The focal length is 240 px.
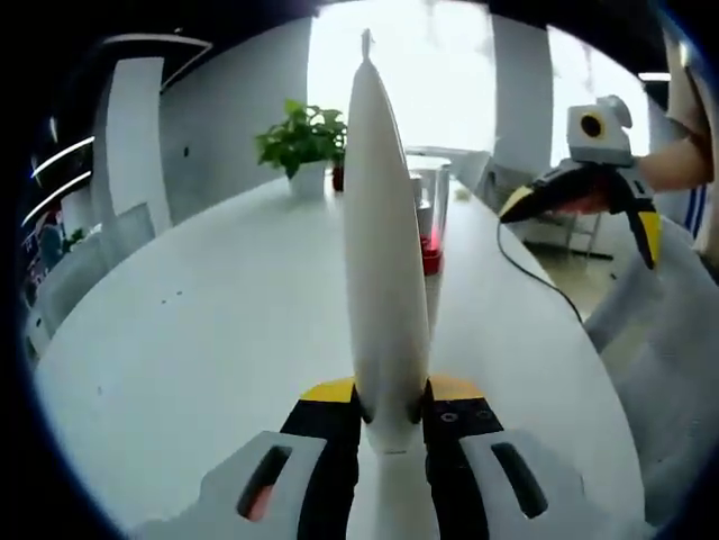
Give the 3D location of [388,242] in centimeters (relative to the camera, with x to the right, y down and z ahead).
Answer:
(0.1, -0.9, 6.2)

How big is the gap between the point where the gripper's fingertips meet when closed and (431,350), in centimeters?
10.6

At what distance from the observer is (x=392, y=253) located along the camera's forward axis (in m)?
0.063

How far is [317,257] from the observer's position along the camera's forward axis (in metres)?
0.382

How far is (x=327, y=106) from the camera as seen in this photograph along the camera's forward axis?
5.608ft

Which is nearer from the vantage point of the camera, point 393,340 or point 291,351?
point 393,340

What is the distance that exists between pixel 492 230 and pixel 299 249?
40.3cm

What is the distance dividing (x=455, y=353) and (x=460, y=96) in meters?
2.237

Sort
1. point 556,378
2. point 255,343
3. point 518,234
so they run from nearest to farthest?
point 556,378 < point 255,343 < point 518,234

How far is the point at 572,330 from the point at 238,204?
42.14 inches

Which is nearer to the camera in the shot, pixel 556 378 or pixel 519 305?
pixel 556 378

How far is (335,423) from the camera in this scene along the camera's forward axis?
0.074 meters

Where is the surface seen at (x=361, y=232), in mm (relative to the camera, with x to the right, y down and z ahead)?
(-6, -12, 63)

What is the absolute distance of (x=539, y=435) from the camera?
0.411 feet

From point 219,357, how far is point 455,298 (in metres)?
0.280

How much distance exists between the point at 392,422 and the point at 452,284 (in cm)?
24.7

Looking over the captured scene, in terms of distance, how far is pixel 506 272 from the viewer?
33.1 cm

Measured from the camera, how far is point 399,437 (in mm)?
90

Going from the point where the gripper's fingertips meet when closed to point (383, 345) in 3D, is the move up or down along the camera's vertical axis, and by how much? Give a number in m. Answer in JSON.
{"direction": "up", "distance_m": 0.030}

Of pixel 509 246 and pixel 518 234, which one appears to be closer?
pixel 509 246

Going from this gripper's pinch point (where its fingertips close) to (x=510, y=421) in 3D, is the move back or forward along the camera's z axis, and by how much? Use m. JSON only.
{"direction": "forward", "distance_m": 0.019}

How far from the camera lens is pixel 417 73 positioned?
4.927 feet

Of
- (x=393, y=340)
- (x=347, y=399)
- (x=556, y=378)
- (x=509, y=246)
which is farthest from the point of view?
(x=509, y=246)

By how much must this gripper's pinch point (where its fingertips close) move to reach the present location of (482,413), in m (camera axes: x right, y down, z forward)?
(0.040, 0.000, -0.051)

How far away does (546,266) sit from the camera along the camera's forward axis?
1.791 metres

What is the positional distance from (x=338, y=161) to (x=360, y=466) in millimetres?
843

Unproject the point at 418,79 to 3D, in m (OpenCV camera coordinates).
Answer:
(0.311, -1.724, 1.533)
